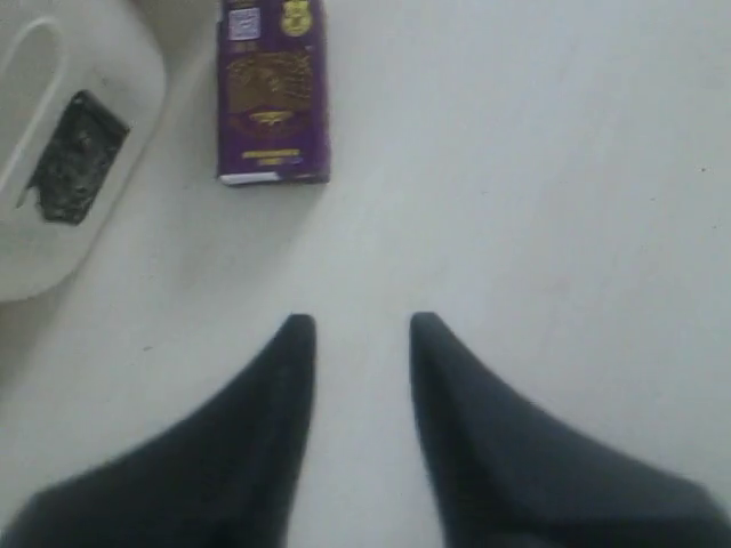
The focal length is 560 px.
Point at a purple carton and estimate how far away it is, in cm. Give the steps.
Position in the image: (272, 57)
Endpoints: (219, 92), (327, 92)
Span in pixels = 327 - 219 = 108 px
Actual span: about 4.9 cm
Depth = focal length * actual span / span in pixels = 560 * 4.9 / 108 = 25.4 cm
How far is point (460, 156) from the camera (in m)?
0.28
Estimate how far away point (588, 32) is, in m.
0.28
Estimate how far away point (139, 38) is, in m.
0.27
